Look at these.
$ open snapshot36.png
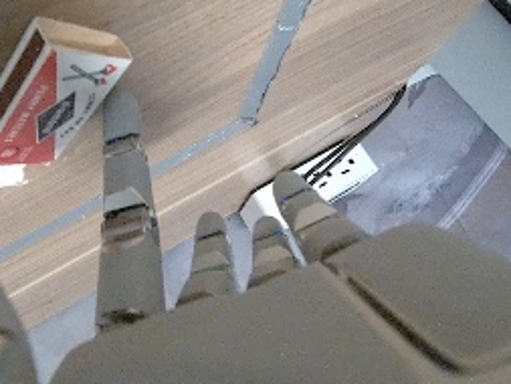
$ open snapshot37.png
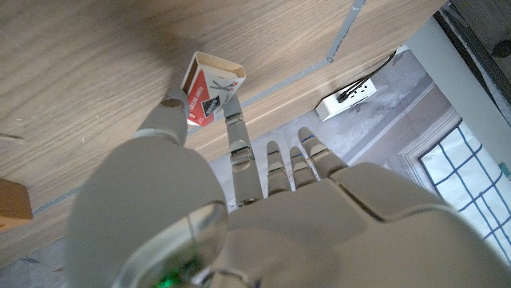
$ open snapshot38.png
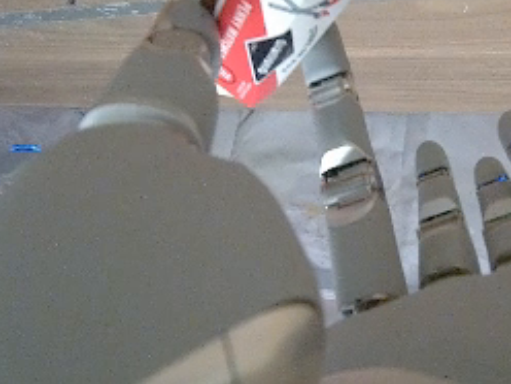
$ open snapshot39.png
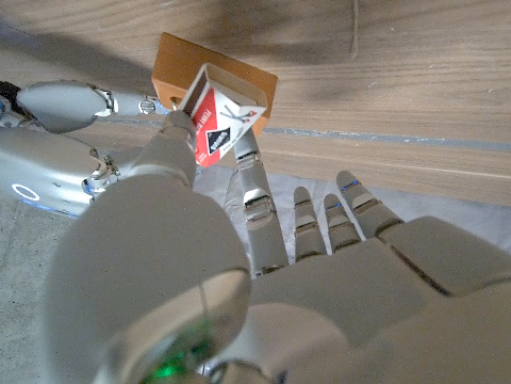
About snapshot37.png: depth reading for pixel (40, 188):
0.228 m
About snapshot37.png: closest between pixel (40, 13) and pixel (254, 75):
pixel (40, 13)
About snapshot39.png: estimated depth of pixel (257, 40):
0.179 m
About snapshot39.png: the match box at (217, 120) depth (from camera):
0.136 m
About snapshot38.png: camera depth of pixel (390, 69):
0.387 m
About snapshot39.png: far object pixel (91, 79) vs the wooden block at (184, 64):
pixel (91, 79)
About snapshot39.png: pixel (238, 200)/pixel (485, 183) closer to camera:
pixel (485, 183)
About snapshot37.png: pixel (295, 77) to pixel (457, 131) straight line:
0.557 m
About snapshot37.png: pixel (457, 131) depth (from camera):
0.499 m
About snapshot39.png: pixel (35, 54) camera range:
0.295 m
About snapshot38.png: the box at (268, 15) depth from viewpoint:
0.126 m
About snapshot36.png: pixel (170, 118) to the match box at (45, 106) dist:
0.102 m
